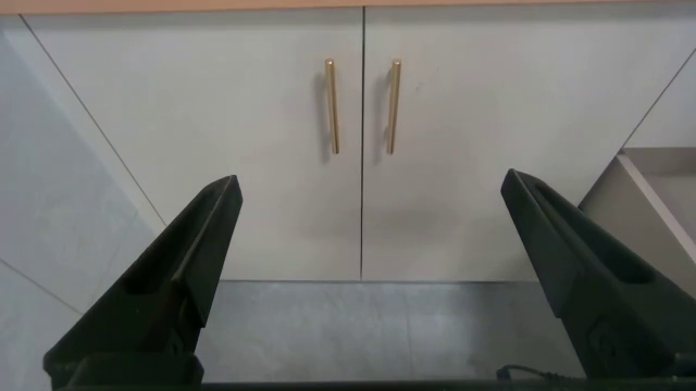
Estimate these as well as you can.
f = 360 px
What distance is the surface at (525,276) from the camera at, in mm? 847 millimeters
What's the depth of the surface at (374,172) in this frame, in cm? 57.4 centimeters
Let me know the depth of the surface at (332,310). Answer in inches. 35.7 inches
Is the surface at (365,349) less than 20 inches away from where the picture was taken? no
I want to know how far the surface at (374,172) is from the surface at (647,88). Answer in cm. 37.8 centimeters
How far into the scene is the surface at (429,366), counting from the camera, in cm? 82.1 centimeters
